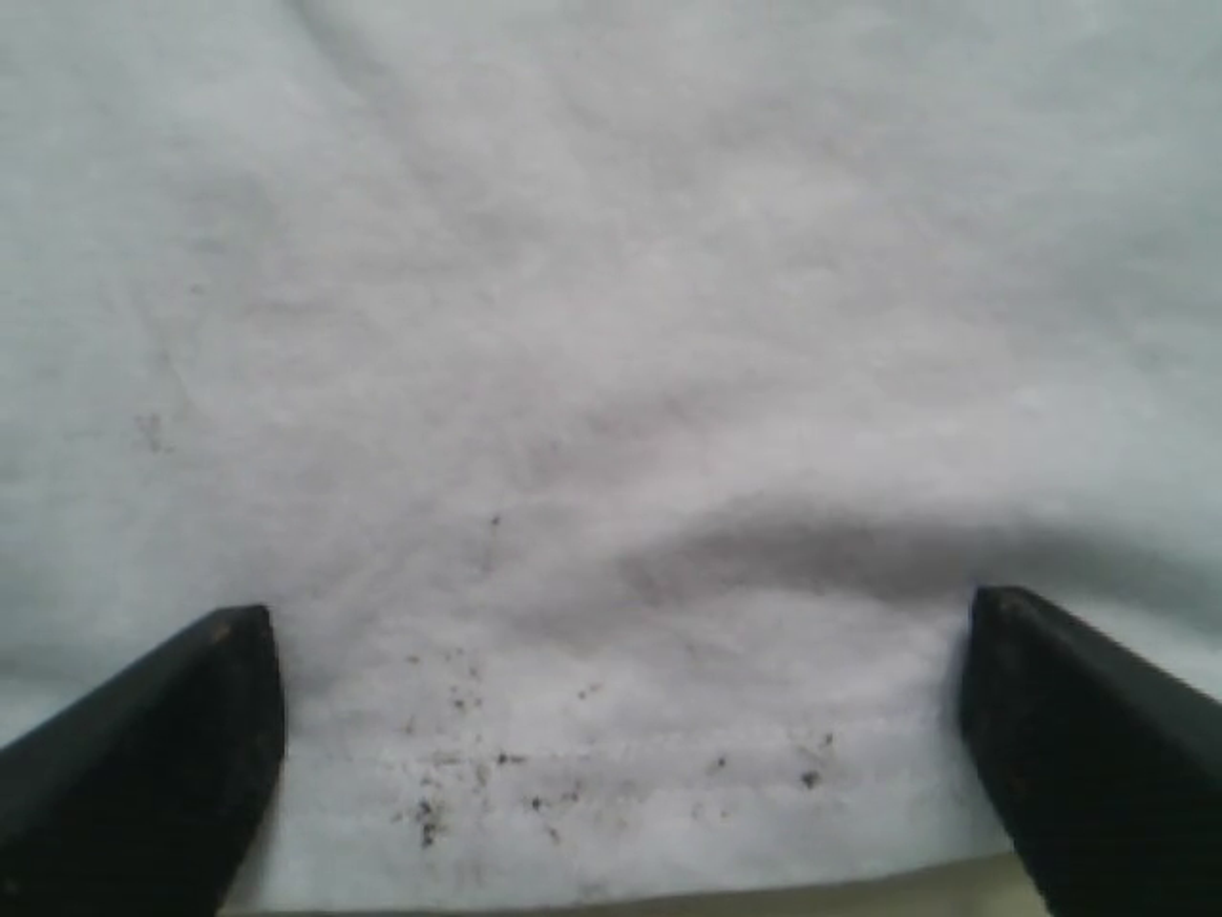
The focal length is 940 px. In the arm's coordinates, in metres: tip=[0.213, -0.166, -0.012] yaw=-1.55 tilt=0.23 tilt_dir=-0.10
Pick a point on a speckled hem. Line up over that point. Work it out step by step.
Speckled hem: pixel (611, 746)
Spot straight below the gripper: (619, 655)
Error right in the image ≈ 0.000 m
Error up in the image ≈ -0.012 m
Image right, in the arm's axes = (cos(yaw), sin(yaw)) = (cos(-1.55), sin(-1.55)) = (0.021, -1.000)
Image up, in the arm's axes = (-sin(yaw), cos(yaw)) = (1.000, 0.021)
Move = error right * image right + error up * image up = 0.000 * (0.021, -1.000) + (-0.012) * (1.000, 0.021) = (-0.012, 0.000) m
Target = tip + move = (0.213, -0.166) + (-0.012, 0.000) = (0.201, -0.166) m
Length of the move = sqrt((-0.012)^2 + 0.000^2) = 0.012 m
Lined up before moving (within 0.02 m)? 0.012 < 0.02, so yes
